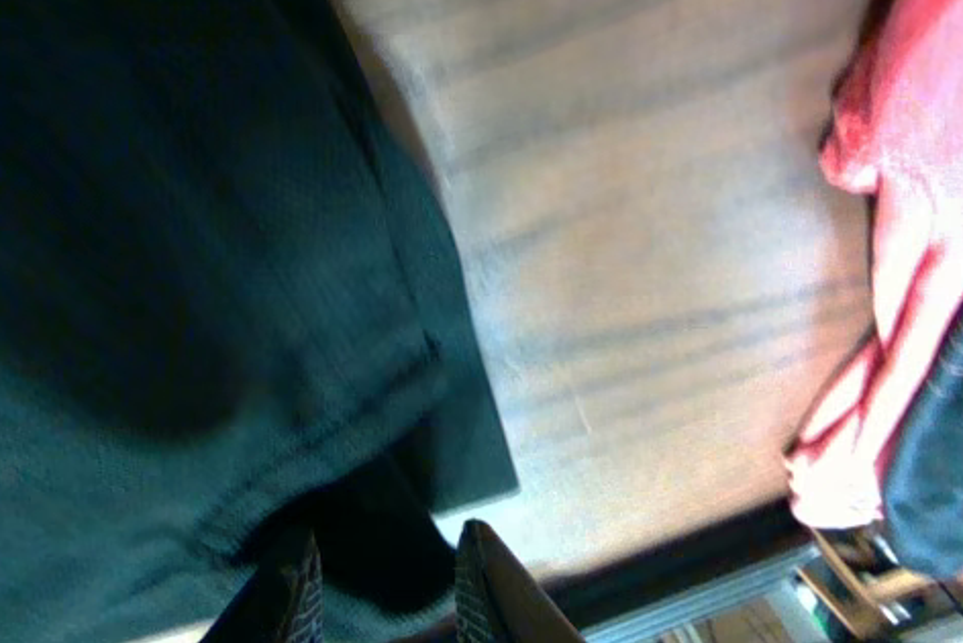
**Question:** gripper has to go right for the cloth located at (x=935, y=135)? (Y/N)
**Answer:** Y

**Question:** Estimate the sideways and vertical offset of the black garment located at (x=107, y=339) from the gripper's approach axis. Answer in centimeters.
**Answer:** left by 3.8, up by 3.2

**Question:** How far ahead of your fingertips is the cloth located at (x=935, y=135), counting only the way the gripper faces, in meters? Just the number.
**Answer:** 0.032

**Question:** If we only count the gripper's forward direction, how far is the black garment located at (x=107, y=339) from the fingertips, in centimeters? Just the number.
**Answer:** 1.2

